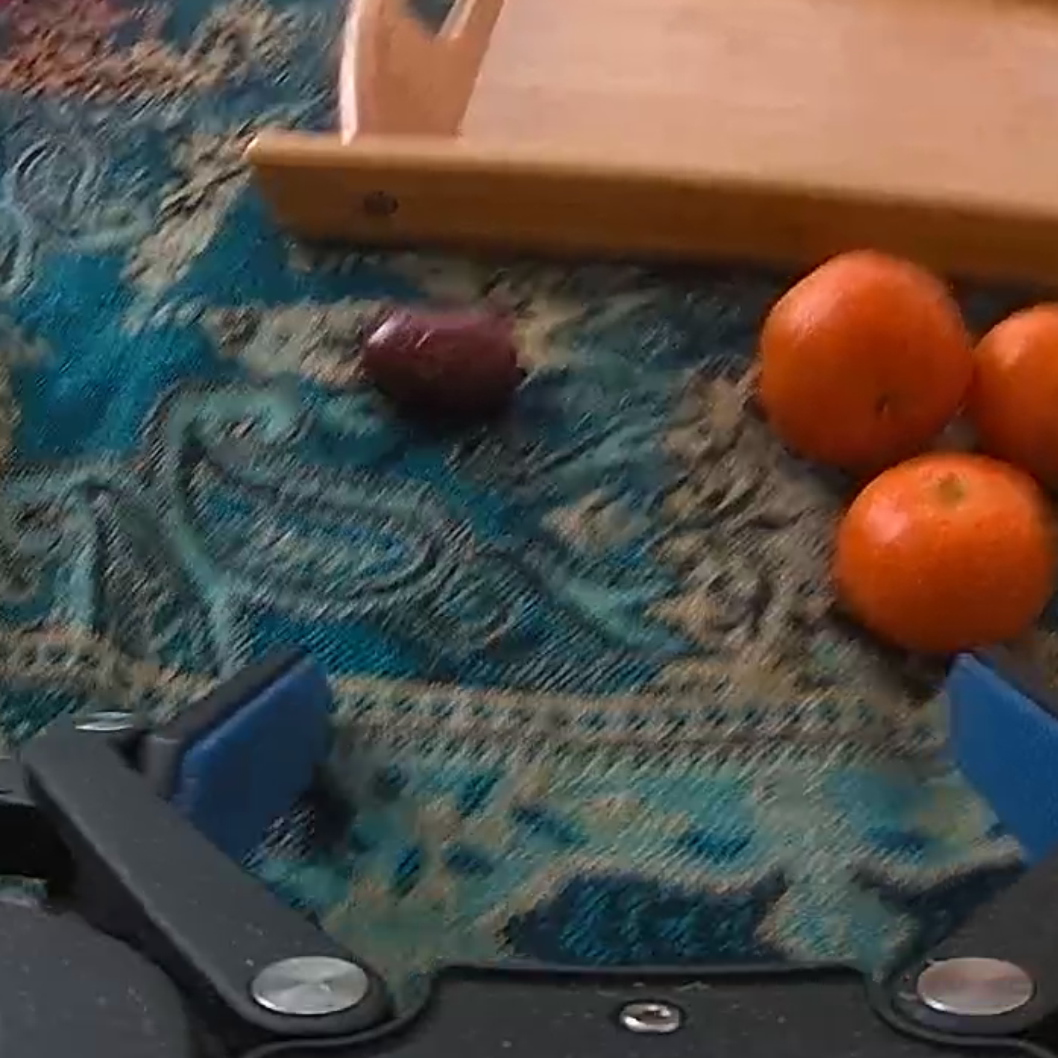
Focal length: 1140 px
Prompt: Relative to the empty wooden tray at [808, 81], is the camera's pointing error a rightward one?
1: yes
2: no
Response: 2

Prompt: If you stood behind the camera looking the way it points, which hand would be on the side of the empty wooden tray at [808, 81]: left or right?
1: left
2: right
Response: 2

